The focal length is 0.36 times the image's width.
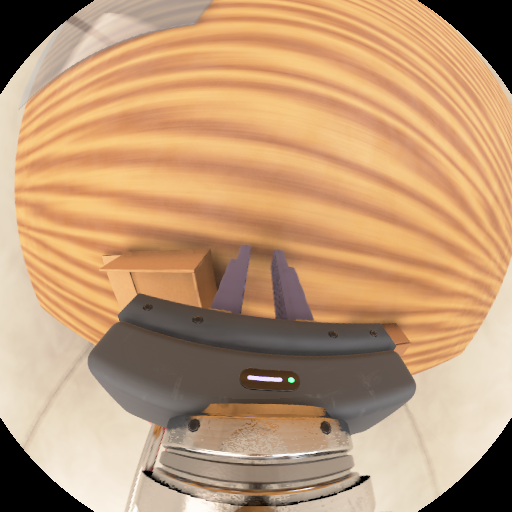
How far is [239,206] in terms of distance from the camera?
7.96 inches

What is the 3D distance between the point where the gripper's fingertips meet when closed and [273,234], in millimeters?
31

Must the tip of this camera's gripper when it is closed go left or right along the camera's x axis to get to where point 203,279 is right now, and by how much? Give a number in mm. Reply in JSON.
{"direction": "left", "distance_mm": 62}

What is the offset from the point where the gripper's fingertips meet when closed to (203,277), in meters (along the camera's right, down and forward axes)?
(-0.062, 0.022, -0.019)

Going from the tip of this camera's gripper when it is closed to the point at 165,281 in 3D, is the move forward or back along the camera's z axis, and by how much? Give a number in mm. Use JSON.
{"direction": "forward", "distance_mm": 30}

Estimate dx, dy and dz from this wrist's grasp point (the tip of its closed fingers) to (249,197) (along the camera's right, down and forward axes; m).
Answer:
(-0.013, -0.067, -0.010)

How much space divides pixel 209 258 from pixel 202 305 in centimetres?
5.9

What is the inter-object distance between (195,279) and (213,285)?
0.062m

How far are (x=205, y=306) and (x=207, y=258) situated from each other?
0.180ft

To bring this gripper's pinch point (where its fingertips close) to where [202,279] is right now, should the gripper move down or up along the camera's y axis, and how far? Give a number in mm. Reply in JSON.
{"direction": "down", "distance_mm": 23}

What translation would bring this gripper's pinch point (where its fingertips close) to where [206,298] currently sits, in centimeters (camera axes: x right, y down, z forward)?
(-6.1, 4.6, -1.3)

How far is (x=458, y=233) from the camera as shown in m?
0.193

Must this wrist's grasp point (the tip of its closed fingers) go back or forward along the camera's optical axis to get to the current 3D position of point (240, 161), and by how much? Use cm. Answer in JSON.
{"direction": "back", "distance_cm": 2.5}

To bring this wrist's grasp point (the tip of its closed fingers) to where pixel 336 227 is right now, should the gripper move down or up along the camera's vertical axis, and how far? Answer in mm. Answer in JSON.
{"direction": "up", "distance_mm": 36}

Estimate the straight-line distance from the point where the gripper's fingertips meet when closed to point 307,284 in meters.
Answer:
0.078

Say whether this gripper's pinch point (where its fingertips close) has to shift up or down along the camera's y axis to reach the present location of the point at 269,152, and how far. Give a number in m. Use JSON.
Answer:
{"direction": "up", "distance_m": 0.115}

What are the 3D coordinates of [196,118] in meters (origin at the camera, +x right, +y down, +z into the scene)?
(-0.070, -0.161, 0.163)

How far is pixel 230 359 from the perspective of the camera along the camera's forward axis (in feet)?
0.174

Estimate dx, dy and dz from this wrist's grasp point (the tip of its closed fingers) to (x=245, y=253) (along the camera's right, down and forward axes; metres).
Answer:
(-0.016, -0.004, -0.031)

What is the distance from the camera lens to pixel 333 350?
0.202 feet
